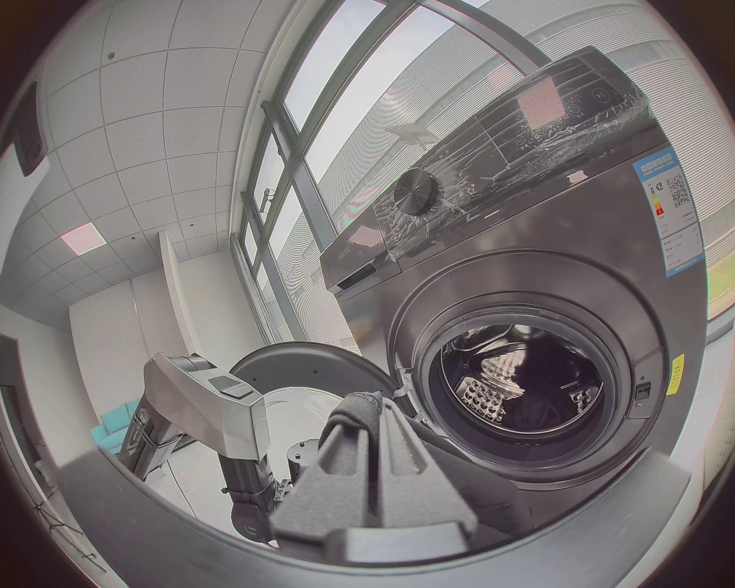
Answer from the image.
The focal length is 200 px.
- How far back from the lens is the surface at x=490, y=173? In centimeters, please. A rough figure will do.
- around 16 centimeters
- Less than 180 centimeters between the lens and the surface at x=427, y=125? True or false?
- true
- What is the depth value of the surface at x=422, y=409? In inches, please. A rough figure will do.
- around 14 inches
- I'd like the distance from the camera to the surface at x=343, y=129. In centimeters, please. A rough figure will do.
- around 109 centimeters
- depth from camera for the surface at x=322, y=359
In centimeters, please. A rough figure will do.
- around 35 centimeters
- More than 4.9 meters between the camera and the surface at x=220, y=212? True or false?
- false
